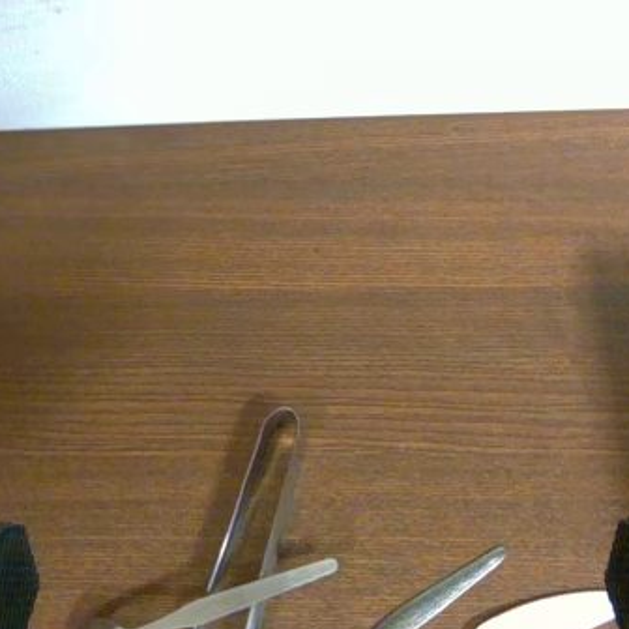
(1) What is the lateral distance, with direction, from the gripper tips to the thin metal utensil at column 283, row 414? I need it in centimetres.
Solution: left by 2.4
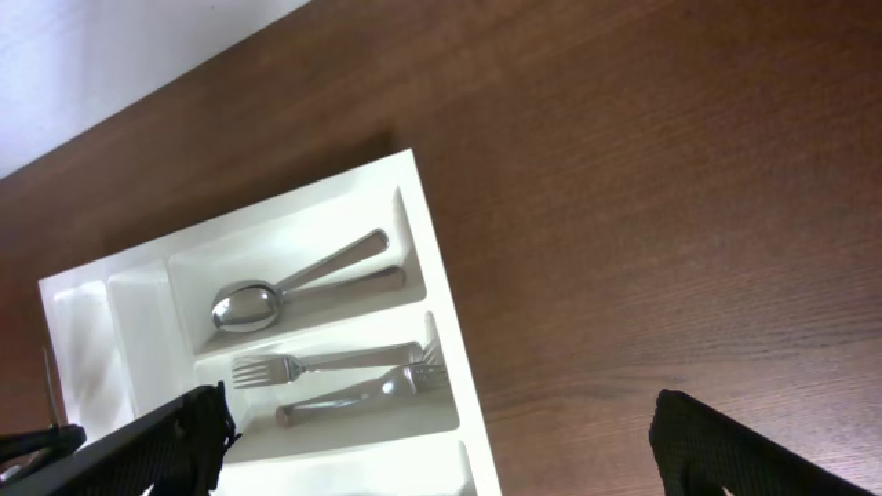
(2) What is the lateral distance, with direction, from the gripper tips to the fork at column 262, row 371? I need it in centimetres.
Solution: left by 17.1
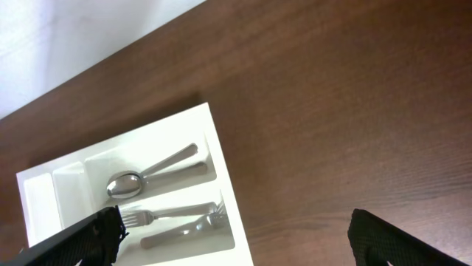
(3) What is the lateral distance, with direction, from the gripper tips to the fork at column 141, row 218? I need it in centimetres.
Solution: left by 16.9
